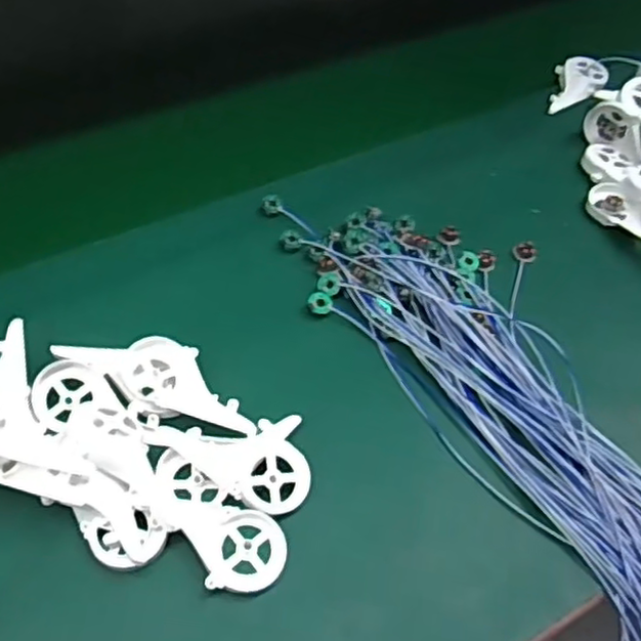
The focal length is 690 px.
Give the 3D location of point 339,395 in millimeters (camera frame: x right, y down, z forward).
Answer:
(12, 50, 462)

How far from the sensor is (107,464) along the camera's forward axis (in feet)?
1.281

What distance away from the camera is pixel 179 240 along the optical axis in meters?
0.540

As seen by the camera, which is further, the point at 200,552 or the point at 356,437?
the point at 356,437

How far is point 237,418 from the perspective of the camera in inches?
17.05

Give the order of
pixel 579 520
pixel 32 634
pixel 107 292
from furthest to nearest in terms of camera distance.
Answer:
pixel 107 292 → pixel 579 520 → pixel 32 634

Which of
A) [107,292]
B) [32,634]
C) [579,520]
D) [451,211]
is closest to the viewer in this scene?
[32,634]

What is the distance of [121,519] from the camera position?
0.383m

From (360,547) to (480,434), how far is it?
110 mm

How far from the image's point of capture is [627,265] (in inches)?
22.03

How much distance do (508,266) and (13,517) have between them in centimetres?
39.8

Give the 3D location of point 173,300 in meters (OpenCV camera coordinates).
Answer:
(-0.106, -0.014, 0.497)

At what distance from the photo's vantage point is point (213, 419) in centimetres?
43.1

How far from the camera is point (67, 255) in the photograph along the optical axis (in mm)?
515

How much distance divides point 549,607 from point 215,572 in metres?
0.191

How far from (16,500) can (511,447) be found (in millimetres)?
304

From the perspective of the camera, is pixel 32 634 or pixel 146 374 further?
pixel 146 374

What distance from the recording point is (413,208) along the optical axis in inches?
23.22

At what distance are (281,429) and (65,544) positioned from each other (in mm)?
142

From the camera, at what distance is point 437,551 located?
1.362 feet

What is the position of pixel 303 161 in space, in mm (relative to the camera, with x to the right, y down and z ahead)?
(-15, -139, 606)

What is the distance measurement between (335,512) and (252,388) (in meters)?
0.094

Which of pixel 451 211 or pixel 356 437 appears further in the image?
pixel 451 211
